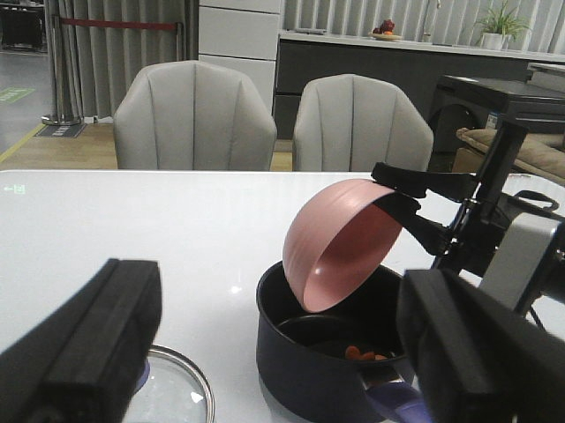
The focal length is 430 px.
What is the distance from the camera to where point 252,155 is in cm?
135.6

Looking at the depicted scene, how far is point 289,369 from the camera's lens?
37.7cm

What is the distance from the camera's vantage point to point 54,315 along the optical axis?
0.082 m

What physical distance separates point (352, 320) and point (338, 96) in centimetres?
104.8

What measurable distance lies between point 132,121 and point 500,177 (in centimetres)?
110.7

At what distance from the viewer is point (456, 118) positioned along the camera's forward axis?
2.111 meters

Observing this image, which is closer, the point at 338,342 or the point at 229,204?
the point at 338,342

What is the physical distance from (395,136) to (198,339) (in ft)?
3.738

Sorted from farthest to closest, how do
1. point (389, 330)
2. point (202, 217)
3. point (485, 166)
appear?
point (202, 217), point (389, 330), point (485, 166)

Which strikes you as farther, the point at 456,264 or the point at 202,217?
the point at 202,217

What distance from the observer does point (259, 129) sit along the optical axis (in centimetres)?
132.9

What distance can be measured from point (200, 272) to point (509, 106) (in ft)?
5.971

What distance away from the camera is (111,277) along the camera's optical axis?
0.093 m

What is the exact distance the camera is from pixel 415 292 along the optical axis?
0.315ft

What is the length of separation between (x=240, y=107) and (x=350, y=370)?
1106mm

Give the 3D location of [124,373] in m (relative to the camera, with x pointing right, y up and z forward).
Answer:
(-0.030, -0.034, 0.082)

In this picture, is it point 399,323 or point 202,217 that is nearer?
point 399,323

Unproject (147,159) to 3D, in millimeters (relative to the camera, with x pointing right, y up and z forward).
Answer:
(-406, 99, 1303)

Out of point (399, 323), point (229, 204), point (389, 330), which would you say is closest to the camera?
point (399, 323)

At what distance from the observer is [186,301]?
0.533m

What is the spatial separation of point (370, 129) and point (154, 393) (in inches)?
47.48

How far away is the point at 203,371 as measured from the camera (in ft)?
1.431

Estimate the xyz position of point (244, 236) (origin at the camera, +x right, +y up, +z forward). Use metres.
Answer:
(-0.062, -0.072, 0.698)
